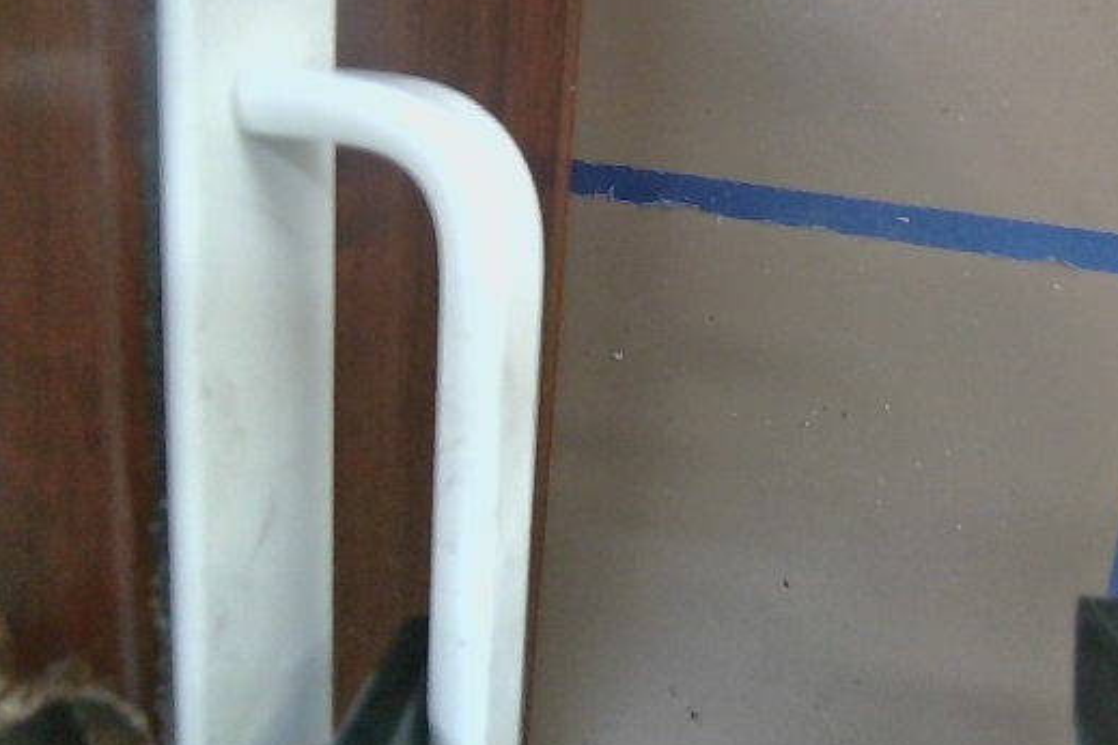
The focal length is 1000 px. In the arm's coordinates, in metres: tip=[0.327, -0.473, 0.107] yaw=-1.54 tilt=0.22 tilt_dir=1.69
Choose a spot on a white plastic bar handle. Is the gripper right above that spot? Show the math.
White plastic bar handle: pixel (257, 106)
Where the gripper would land: (829, 427)
Gap right in the picture ≈ -0.052 m
Gap up in the picture ≈ 0.083 m
Picture right, in the arm's axes = (cos(yaw), sin(yaw)) = (cos(-1.54), sin(-1.54)) = (0.031, -1.000)
Picture up, in the arm's axes = (-sin(yaw), cos(yaw)) = (1.000, 0.031)
Move = gap right × picture right + gap up × picture up = -0.052 × (0.031, -1.000) + 0.083 × (1.000, 0.031) = (0.081, 0.055) m
Target = tip + move = (0.327, -0.473) + (0.081, 0.055) = (0.408, -0.418) m
Distance to move = √(0.081² + 0.055²) = 0.098 m
Lined up (within 0.02 m)? 0.098 ≥ 0.02, so no
